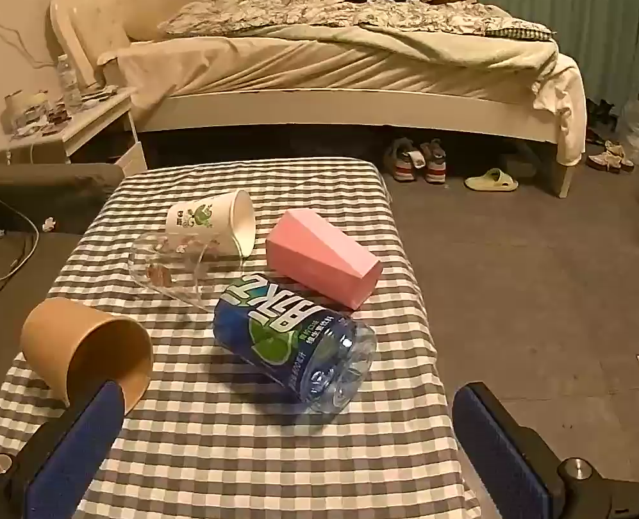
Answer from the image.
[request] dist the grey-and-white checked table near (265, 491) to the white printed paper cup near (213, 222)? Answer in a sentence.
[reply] Measured point to point, the grey-and-white checked table near (265, 491) and the white printed paper cup near (213, 222) are 10.0 inches apart.
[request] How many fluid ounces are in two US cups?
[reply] 16 fluid ounces
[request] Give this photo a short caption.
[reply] Cups and containers on checked cloth
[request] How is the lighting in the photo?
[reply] The lighting is warm and rather dim, with the area under the bed in deep shadow.
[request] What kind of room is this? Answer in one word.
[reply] Bedroom
